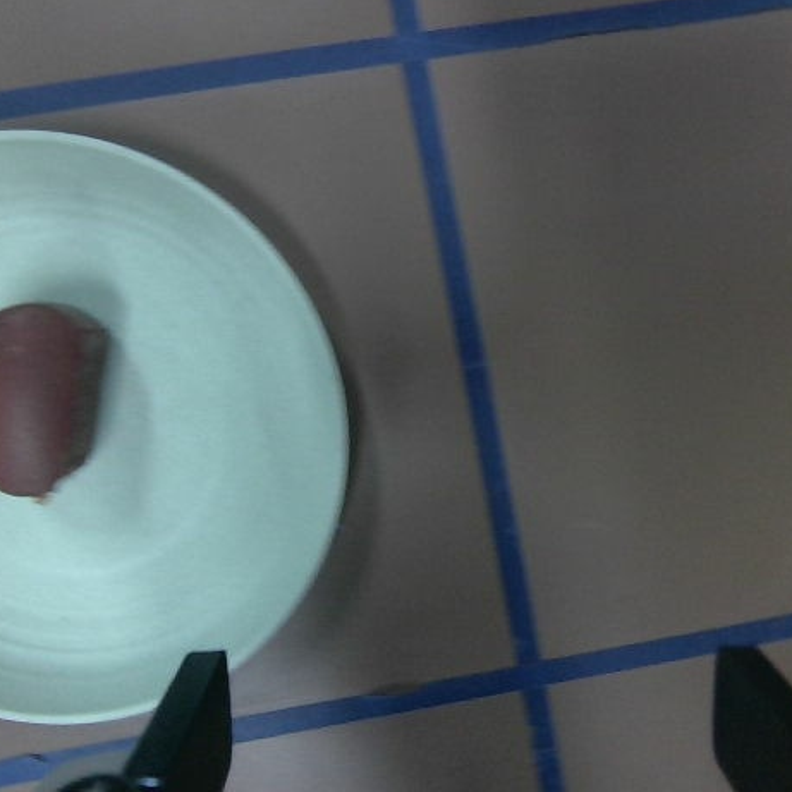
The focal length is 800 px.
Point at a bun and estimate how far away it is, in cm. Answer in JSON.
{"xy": [28, 401], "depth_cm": 25.3}
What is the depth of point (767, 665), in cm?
13.6
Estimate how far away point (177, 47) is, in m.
0.274
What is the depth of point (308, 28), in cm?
27.6
